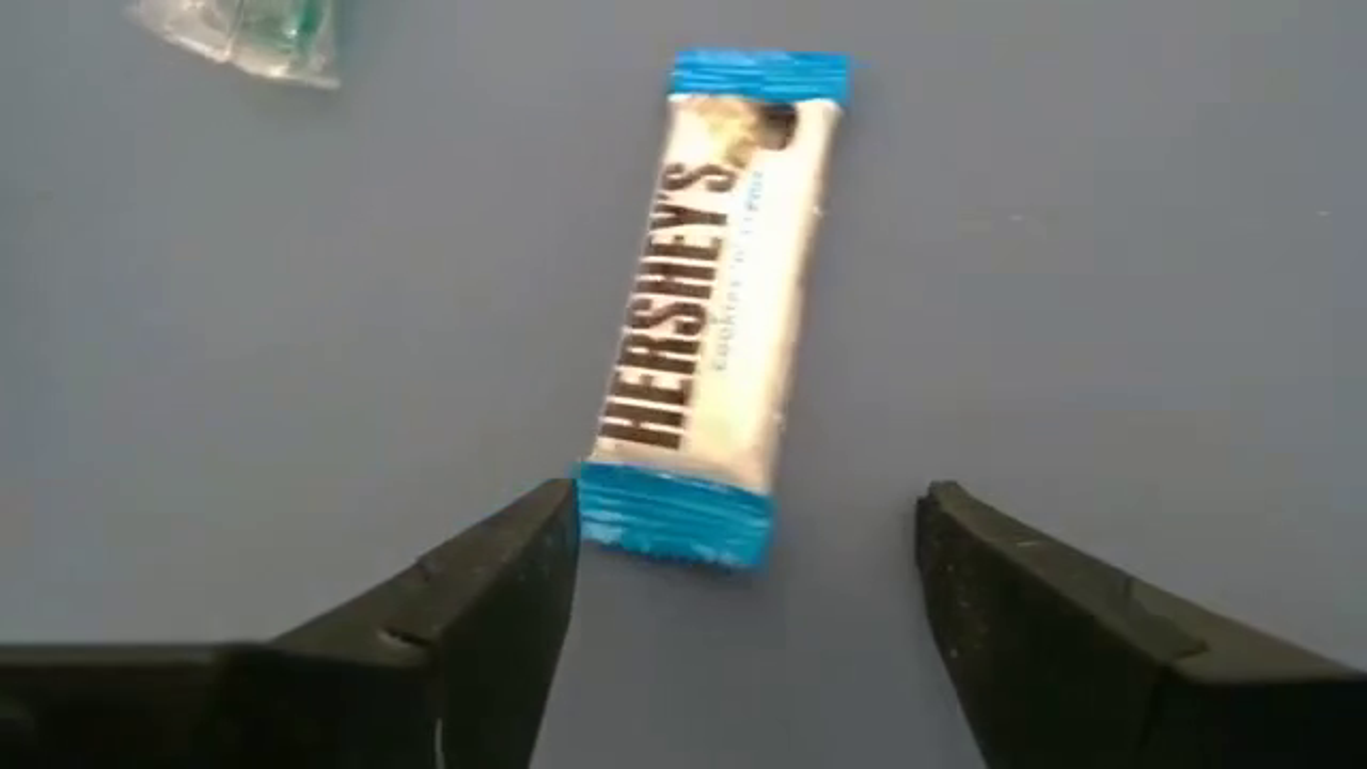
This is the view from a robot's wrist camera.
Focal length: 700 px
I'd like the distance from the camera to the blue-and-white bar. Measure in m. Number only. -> 0.118
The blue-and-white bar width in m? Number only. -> 0.029
